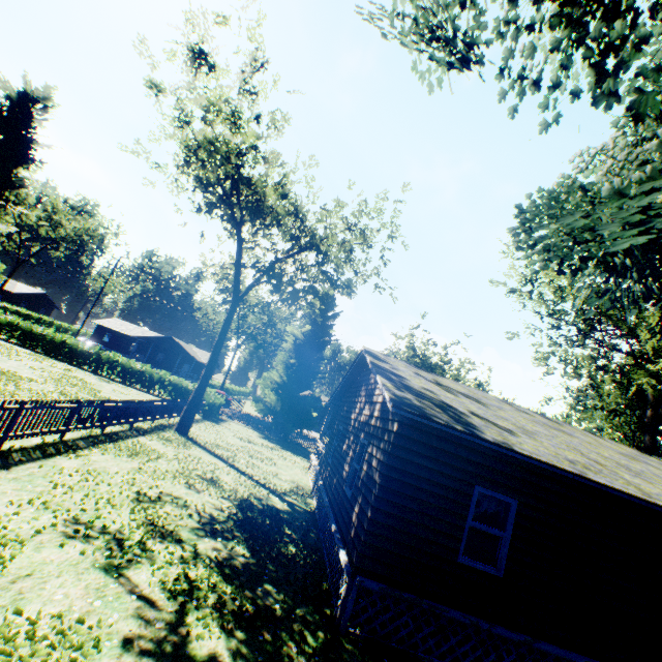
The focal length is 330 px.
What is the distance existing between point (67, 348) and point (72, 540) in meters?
30.8

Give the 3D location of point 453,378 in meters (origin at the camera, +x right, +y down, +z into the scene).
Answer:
(18.75, 7.20, 50.62)

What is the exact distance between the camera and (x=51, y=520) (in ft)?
22.0

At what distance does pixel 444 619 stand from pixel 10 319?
4035 centimetres

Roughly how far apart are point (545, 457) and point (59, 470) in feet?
39.1

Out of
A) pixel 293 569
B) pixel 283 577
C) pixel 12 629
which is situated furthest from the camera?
pixel 293 569

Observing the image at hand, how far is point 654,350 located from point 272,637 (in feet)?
96.6

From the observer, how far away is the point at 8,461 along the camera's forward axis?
332 inches

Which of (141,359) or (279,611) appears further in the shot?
(141,359)

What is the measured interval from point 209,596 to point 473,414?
673cm

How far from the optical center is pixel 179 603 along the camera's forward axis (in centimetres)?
576

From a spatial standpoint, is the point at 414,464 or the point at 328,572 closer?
the point at 414,464

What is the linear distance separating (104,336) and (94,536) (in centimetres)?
6400

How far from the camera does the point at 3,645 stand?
158 inches

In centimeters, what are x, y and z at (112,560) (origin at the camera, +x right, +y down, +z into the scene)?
(-412, 431, 623)

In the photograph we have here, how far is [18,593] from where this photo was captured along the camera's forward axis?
189 inches

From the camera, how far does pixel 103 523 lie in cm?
718

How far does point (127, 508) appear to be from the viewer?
8.33 metres

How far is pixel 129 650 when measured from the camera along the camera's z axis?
456cm

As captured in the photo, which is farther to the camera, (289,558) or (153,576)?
(289,558)

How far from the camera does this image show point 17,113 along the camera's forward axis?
85.4 feet

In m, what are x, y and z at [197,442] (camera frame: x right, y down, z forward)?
(-7.30, 6.06, 18.05)

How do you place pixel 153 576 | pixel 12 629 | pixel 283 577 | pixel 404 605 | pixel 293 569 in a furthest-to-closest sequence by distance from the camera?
pixel 293 569, pixel 283 577, pixel 404 605, pixel 153 576, pixel 12 629
